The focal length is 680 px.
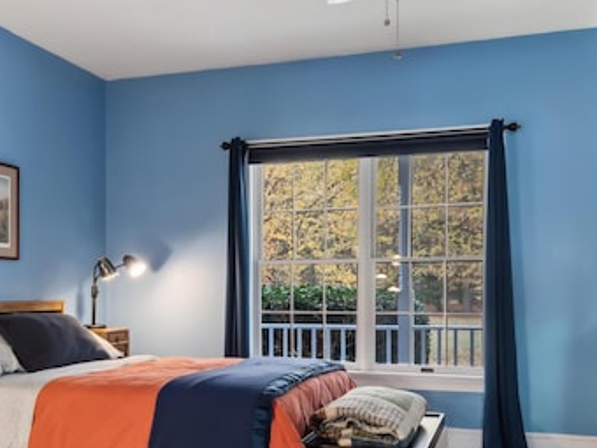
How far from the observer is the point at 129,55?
4967mm

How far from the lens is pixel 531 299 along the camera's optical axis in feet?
14.6

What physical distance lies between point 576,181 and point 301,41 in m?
2.03

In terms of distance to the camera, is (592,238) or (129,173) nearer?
(592,238)

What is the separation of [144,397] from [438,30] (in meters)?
3.00

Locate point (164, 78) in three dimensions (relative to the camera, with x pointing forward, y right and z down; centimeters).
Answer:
(541, -104, -111)

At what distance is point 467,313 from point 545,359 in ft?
1.93

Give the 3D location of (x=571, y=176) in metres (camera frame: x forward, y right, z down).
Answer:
(4.47, 1.77, -0.30)

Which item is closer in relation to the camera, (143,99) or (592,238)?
(592,238)

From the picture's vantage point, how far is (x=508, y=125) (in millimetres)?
4560

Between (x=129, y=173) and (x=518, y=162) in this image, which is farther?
(x=129, y=173)

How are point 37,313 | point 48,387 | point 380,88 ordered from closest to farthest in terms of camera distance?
point 48,387
point 37,313
point 380,88

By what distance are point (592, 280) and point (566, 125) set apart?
1015 millimetres

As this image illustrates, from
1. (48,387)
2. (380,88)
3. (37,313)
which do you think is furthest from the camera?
(380,88)

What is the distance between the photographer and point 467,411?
4.49 metres

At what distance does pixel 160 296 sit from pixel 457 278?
225 cm

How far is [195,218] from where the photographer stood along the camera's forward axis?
5.22 m

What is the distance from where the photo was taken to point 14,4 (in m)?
4.09

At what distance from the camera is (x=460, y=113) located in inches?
185

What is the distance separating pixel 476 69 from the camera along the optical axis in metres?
4.69

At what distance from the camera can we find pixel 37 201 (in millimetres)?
4703

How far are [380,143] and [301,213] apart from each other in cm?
79

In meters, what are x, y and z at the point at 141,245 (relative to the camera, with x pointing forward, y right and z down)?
(5.34, -1.23, 0.17)
